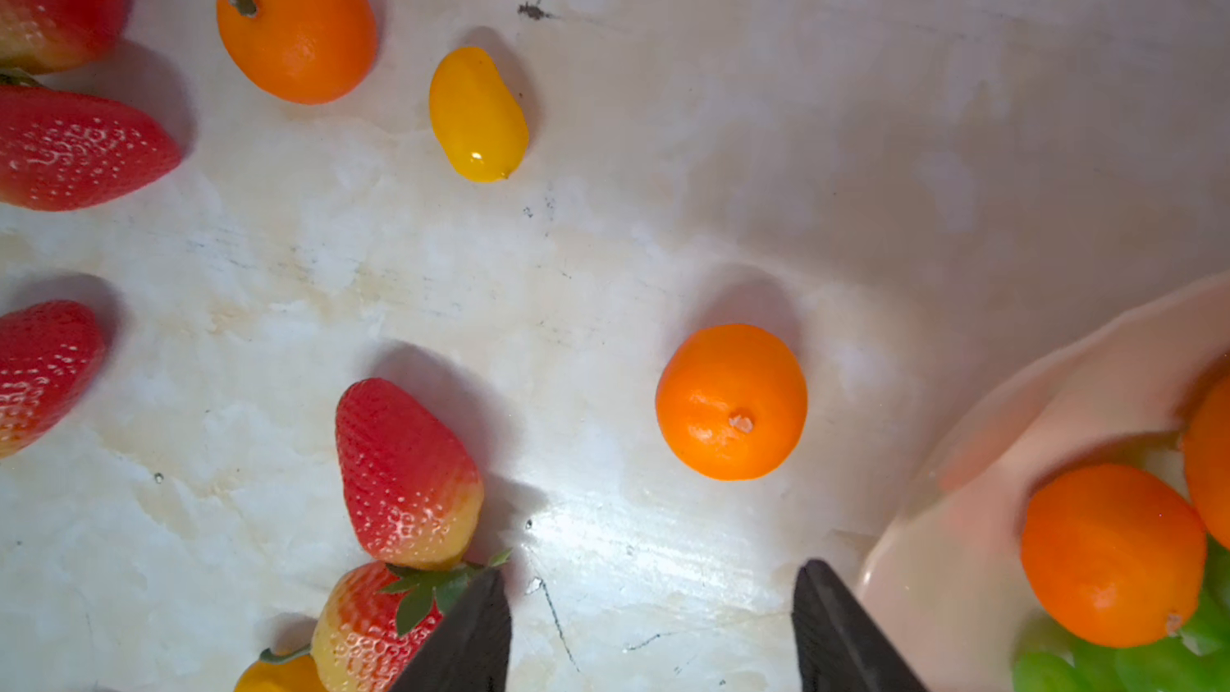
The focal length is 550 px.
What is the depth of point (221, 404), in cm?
19.8
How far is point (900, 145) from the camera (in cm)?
17.2
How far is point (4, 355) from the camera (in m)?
0.178
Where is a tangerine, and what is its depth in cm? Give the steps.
Position in the image: (730, 391)
Endpoints: (656, 402), (807, 402)
Span in the image = 807 − 656 = 151 px
True span ≈ 4.4 cm
Distance = focal length × true span / span in the image = 550 × 4.4 / 151 = 16.0 cm
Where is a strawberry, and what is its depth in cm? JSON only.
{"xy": [13, 377], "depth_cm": 17.8}
